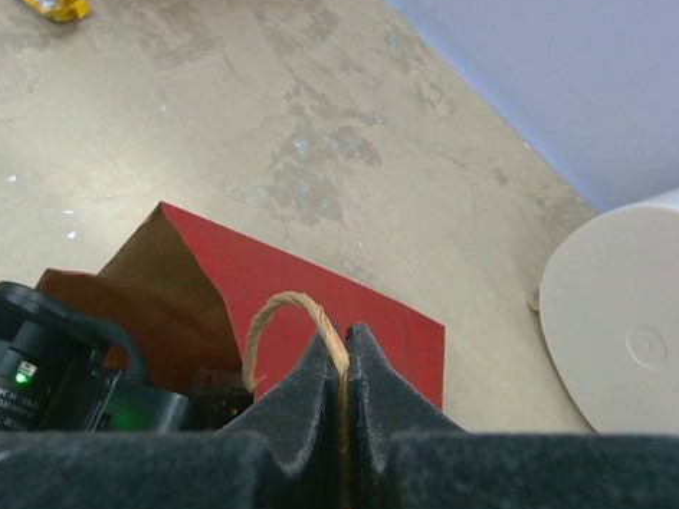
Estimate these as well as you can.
Prompt: Measured from the camera, is the spot at pixel x=586, y=82 farther than the spot at pixel x=75, y=422?
A. No
B. Yes
Response: B

Prompt: Distance from the spot at pixel x=410, y=282 to the spot at pixel x=469, y=49?
A. 31 cm
B. 77 cm
C. 121 cm
D. 49 cm
Response: A

Prompt: Along the viewing direction, how far away is the spot at pixel x=469, y=49?
A. 68 cm
B. 26 cm
C. 42 cm
D. 16 cm
Response: A

Prompt: camera to the spot at pixel x=532, y=40 distance pls
A. 129 cm
B. 31 cm
C. 63 cm
Response: C

